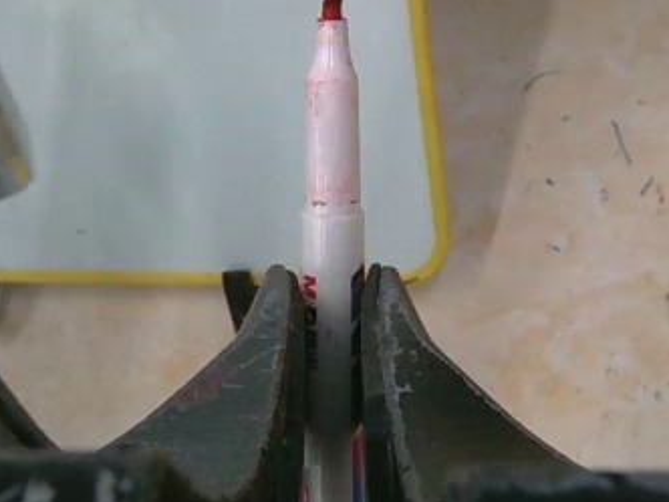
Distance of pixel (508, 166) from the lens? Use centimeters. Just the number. 41.8
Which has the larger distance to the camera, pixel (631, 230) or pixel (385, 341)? pixel (631, 230)
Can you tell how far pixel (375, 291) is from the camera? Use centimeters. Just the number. 13.2
